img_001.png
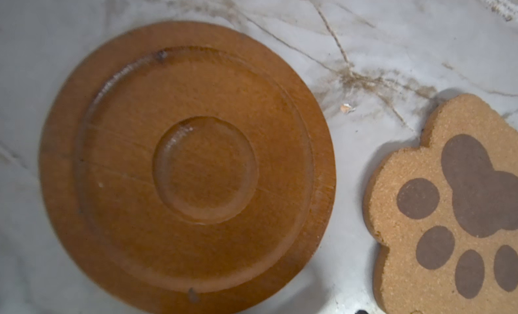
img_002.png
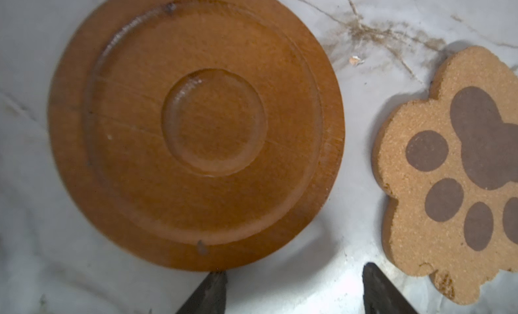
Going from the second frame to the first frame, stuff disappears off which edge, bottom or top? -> bottom
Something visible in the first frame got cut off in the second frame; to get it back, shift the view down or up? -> up
